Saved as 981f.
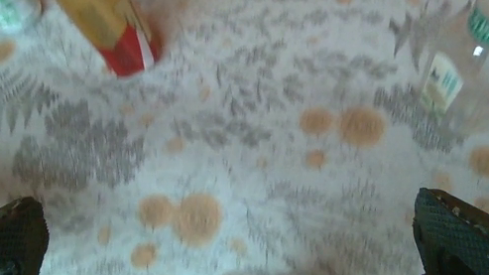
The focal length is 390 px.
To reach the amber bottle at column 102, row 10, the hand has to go left.
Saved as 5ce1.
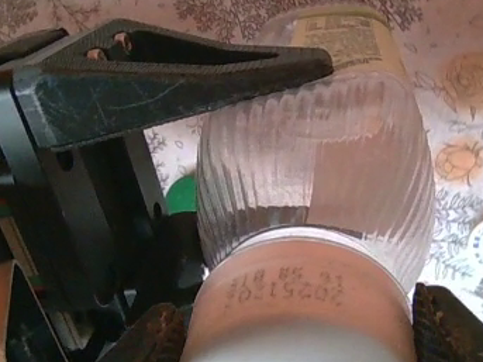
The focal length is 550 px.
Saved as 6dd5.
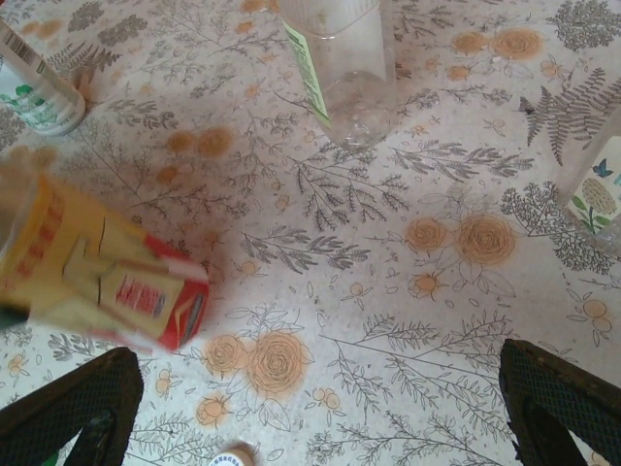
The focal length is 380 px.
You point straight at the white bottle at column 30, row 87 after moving twenty-nine centimetres to the left and four centimetres up.
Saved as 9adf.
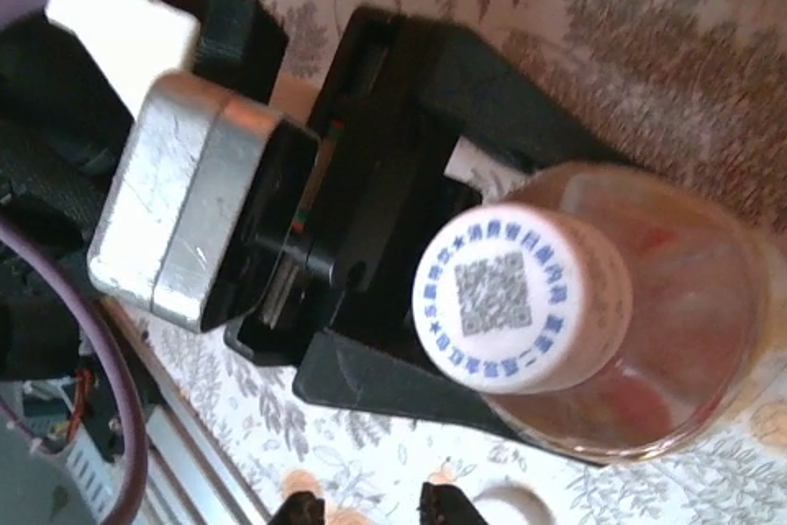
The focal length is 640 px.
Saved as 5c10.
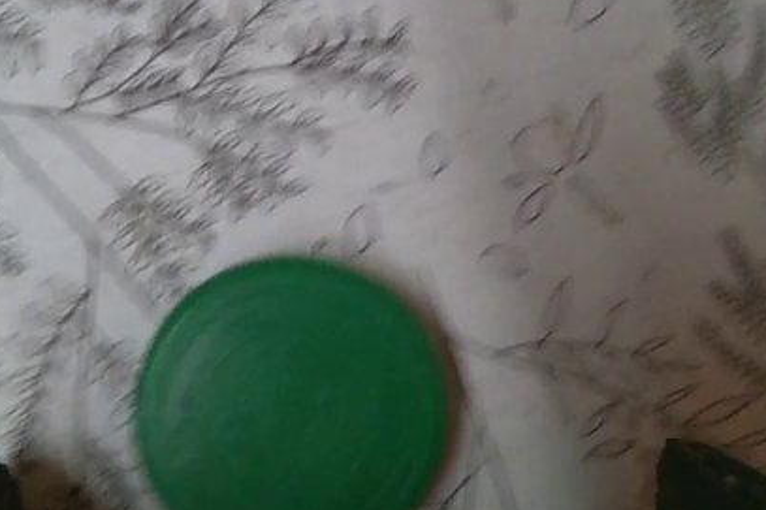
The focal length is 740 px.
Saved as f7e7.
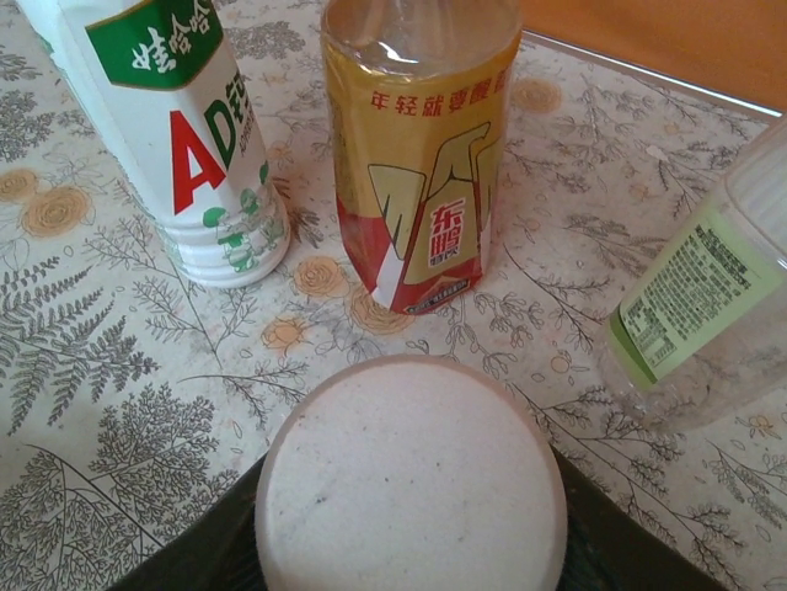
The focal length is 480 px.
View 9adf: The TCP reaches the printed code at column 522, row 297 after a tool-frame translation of two centimetres to the right, three centimetres up and one centimetre forward.
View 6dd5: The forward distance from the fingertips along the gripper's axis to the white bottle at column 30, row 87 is thirty-three centimetres.
